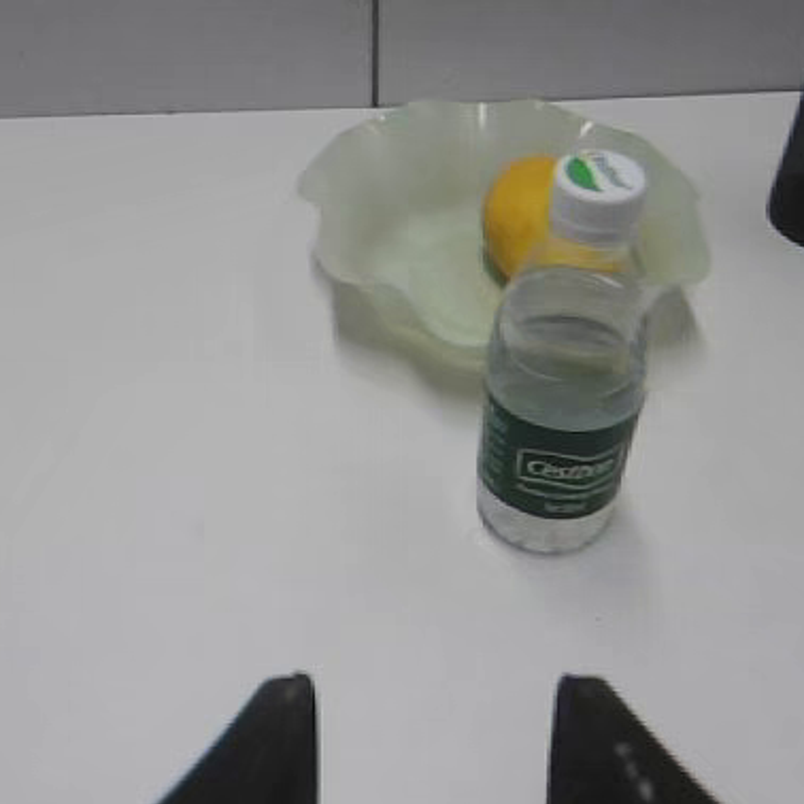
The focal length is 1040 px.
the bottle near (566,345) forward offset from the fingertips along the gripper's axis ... 26.2 cm.
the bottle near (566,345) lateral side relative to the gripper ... Right.
